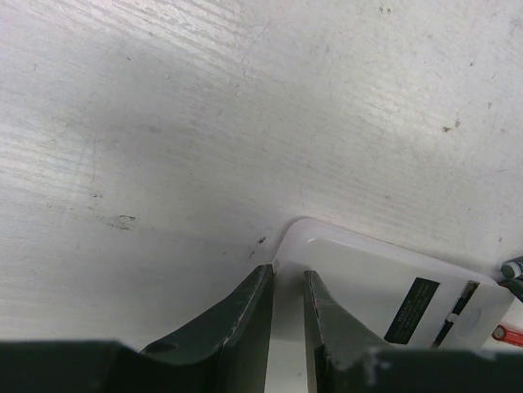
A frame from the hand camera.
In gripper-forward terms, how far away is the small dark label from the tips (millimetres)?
13 mm.
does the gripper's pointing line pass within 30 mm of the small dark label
No.
